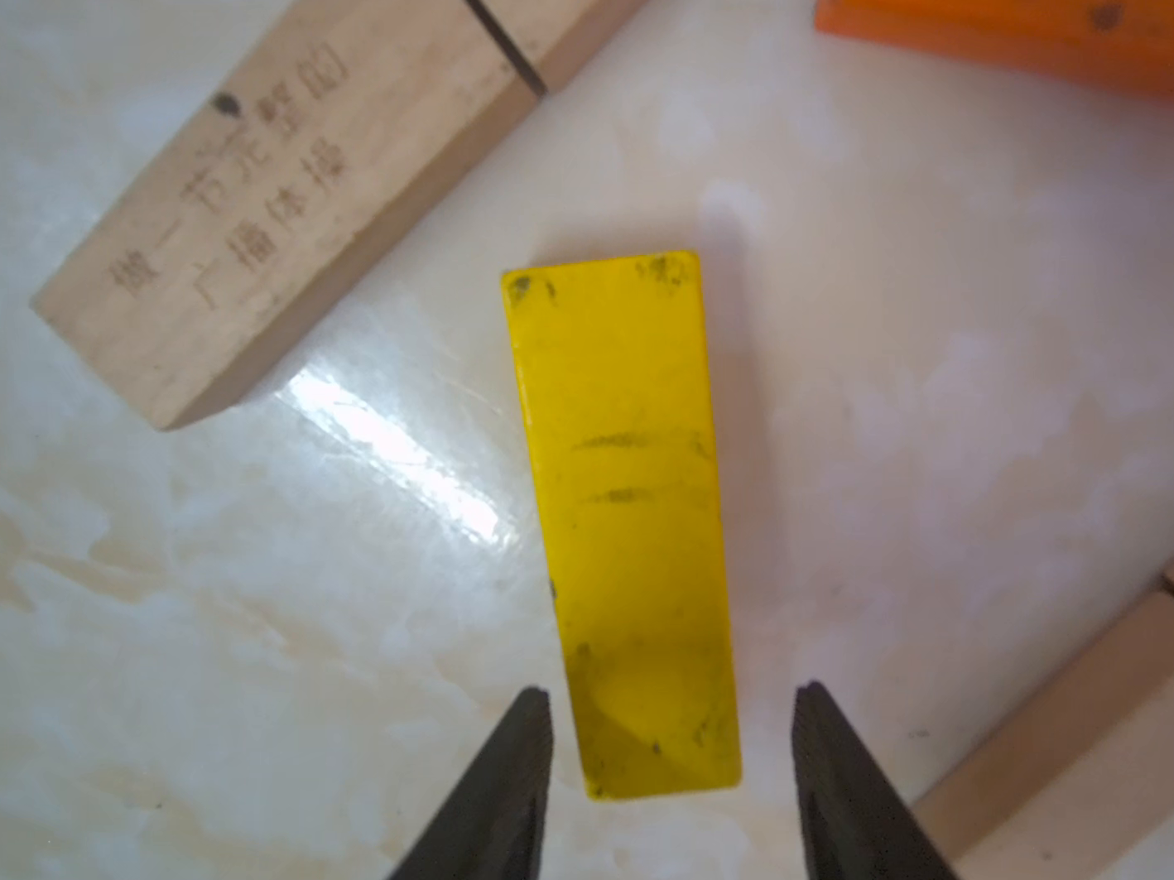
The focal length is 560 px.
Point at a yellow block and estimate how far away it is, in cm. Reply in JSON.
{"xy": [633, 506], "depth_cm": 8.6}
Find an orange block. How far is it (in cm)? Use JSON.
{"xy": [1148, 7], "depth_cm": 7.4}
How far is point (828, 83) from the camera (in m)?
0.088
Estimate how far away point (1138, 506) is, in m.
0.107
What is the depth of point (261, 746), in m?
0.118
